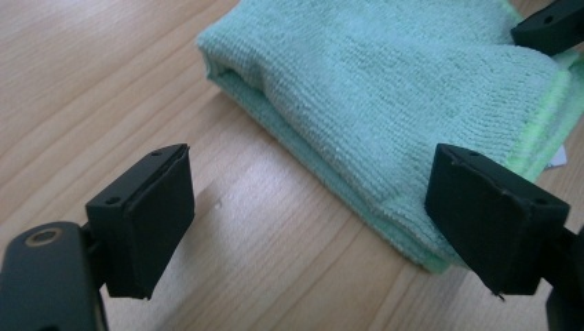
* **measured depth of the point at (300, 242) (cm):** 10.5
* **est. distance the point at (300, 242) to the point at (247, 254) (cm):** 1.9
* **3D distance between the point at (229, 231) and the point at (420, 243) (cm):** 6.3
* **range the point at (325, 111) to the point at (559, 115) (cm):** 8.4
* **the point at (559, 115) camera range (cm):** 10.5
